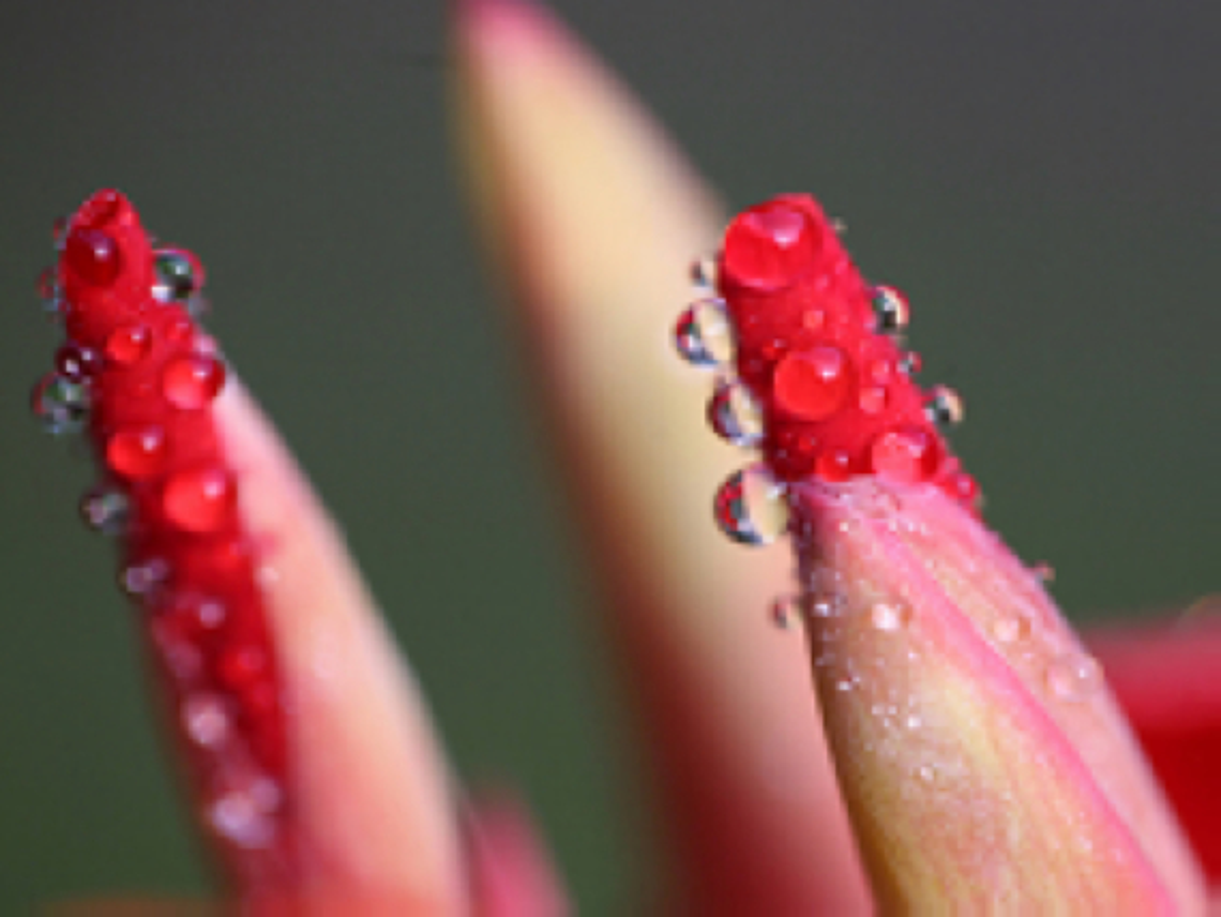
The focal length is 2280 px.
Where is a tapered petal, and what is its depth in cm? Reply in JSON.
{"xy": [971, 720], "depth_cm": 4.4}
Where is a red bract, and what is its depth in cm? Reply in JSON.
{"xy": [172, 513], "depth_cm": 4.7}
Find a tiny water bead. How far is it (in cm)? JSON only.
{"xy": [770, 247], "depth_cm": 4.4}
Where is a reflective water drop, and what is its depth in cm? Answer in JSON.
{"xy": [752, 506], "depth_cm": 4.4}
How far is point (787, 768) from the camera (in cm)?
5.4
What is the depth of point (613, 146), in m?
0.056
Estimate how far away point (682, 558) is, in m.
0.054
